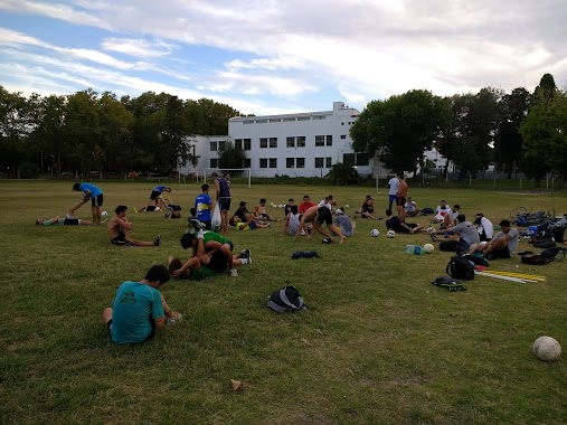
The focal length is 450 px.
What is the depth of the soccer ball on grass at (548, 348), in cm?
506.2
